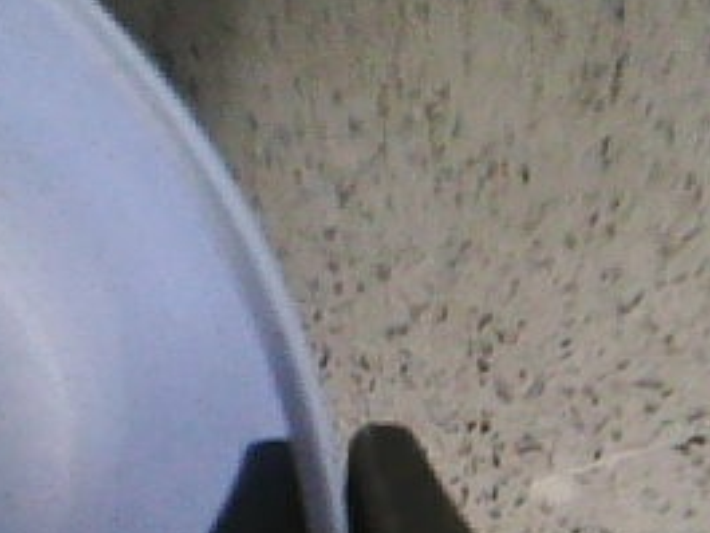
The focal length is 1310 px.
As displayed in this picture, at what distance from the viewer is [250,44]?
0.230 meters

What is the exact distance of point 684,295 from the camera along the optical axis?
0.228 metres

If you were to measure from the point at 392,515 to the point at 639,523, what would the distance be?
0.142 m

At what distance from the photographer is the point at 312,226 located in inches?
9.11

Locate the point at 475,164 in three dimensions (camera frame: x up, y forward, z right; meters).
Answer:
(0.018, 0.229, 0.021)

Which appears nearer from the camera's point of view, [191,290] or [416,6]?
[191,290]

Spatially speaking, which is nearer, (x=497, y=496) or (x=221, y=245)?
(x=221, y=245)

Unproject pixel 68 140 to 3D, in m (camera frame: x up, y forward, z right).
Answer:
(0.013, 0.136, -0.030)

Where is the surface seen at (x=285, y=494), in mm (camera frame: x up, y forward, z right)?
(-17, 102, -5)

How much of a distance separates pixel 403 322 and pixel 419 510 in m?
0.133

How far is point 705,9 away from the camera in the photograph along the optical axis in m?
0.225

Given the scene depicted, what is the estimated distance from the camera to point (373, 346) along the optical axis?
0.232 metres

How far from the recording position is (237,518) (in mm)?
98

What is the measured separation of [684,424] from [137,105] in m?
0.135

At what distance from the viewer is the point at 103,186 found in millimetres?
138

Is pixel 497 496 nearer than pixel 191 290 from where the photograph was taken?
No

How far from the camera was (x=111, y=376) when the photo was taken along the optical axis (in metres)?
0.149

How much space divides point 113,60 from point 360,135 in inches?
4.19

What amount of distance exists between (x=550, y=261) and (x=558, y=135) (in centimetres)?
2.2

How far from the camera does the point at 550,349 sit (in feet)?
0.754
